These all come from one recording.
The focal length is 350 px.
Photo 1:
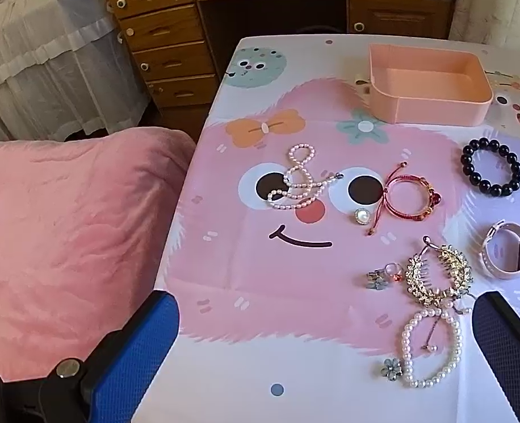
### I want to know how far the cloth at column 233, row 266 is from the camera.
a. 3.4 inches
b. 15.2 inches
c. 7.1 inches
b

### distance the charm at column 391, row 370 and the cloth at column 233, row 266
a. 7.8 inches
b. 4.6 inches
a

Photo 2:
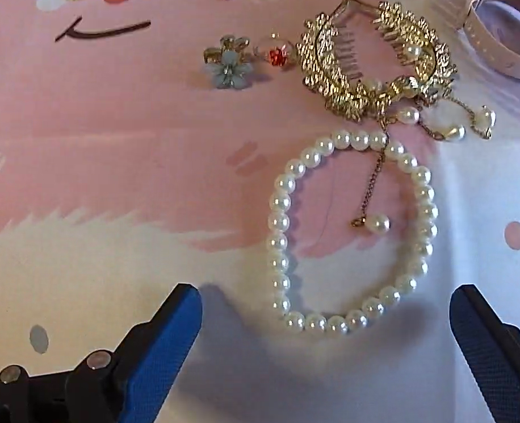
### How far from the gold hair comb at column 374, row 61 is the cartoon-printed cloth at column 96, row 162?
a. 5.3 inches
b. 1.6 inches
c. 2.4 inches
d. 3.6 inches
a

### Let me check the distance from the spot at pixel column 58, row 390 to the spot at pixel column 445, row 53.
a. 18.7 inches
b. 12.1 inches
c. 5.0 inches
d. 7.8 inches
d

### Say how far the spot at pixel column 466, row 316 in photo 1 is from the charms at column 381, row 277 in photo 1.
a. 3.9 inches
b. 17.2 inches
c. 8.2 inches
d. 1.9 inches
a

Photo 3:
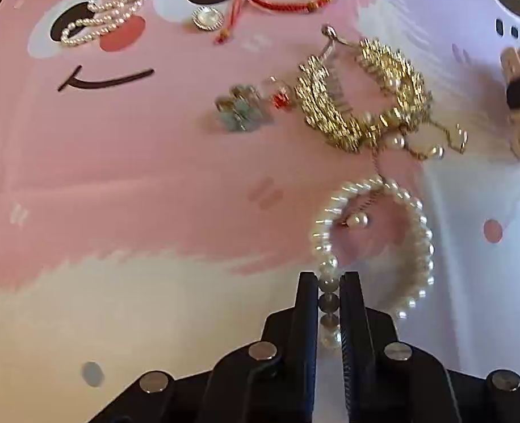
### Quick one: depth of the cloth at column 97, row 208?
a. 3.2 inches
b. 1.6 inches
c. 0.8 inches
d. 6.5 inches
d

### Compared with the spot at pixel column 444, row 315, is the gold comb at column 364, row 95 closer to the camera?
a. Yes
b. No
b

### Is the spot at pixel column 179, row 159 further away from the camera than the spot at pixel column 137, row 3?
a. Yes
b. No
b

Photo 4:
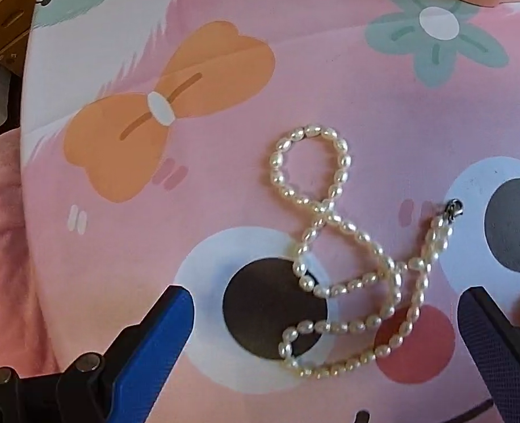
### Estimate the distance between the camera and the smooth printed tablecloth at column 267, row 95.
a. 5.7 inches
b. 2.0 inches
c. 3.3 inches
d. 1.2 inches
a

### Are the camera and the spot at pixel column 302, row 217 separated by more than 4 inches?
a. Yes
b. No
a

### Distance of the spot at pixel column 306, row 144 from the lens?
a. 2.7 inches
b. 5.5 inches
b

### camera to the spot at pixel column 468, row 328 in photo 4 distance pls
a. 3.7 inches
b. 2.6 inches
a

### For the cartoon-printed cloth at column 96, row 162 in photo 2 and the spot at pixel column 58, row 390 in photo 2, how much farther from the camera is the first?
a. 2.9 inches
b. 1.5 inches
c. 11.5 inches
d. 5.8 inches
a

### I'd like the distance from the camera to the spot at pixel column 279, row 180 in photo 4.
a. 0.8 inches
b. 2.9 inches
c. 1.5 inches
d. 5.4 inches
d

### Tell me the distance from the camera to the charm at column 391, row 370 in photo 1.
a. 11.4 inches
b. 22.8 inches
a

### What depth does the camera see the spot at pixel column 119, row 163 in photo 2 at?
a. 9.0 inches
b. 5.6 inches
b

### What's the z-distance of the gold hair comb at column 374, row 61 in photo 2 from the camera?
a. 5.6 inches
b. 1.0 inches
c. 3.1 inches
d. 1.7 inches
a

